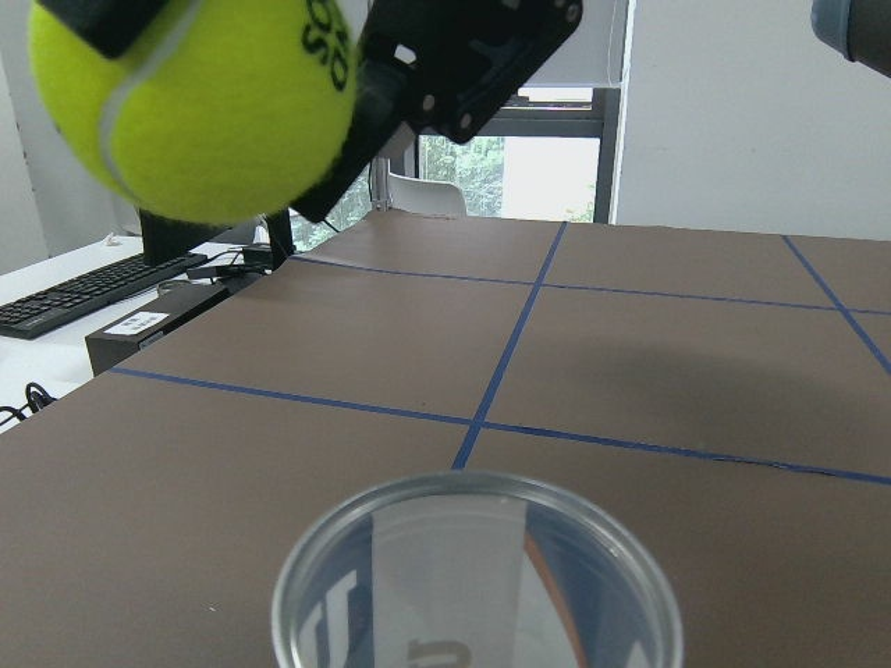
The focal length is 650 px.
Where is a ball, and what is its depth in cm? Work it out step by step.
Location: (217, 118)
Edges: (49, 112), (351, 112)
Size in pixels = 351 − 49 = 302 px
Physical size ≈ 5.7 cm
Distance = focal length × physical size ÷ size in pixels = 650 × 5.7 ÷ 302 = 12.3 cm
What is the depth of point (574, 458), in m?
0.536
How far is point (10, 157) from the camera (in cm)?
193.6
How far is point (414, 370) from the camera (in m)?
0.682
